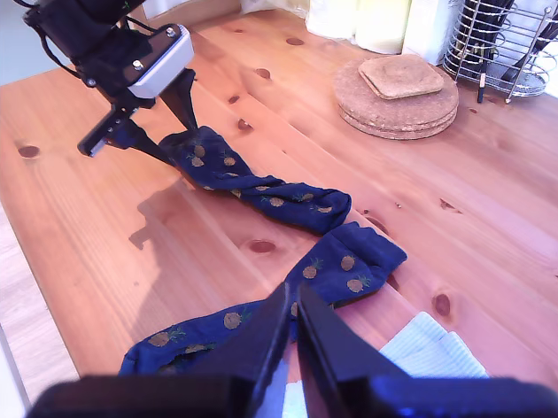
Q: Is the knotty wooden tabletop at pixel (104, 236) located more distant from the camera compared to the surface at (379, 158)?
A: No.
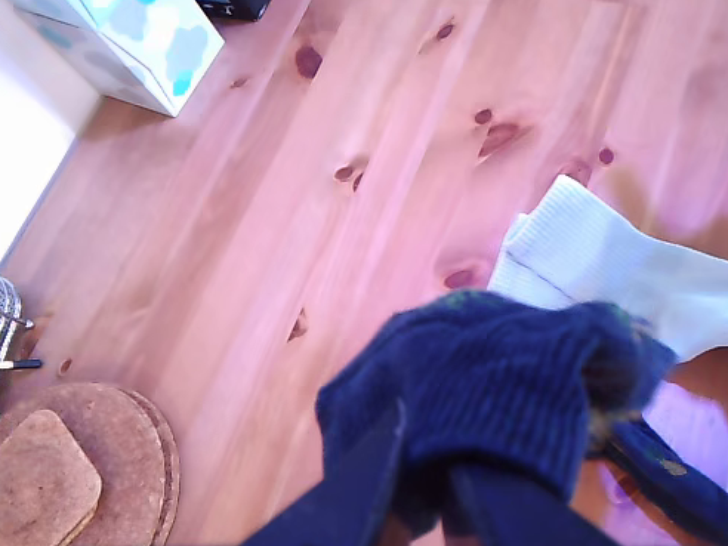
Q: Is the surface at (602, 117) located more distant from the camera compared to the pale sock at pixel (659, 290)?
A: Yes.
